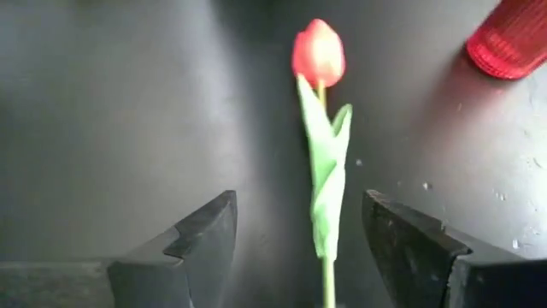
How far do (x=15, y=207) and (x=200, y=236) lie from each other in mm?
171

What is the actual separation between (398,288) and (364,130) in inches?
5.12

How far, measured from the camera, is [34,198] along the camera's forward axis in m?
0.169

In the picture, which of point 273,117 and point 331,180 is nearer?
point 331,180

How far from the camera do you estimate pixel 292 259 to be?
6.27 inches

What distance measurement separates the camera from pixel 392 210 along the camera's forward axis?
0.085m

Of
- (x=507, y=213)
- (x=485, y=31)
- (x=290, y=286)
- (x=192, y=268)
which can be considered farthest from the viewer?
(x=485, y=31)

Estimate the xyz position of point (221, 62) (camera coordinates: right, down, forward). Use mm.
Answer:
(-45, -73, 217)

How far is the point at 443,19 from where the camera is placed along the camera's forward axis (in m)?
0.243

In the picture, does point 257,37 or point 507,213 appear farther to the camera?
point 257,37

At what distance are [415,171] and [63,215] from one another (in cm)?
22.2

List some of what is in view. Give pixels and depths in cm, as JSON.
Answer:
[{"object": "red vase", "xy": [513, 38], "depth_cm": 19.1}]

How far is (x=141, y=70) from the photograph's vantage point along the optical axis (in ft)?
0.692

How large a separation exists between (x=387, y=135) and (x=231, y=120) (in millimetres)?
110

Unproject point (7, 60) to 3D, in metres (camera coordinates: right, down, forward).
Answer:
(-0.208, -0.072, 0.211)

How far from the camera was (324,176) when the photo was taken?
16.6 cm

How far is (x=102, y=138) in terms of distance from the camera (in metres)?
0.187

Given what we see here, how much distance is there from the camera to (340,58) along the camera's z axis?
7.33 inches
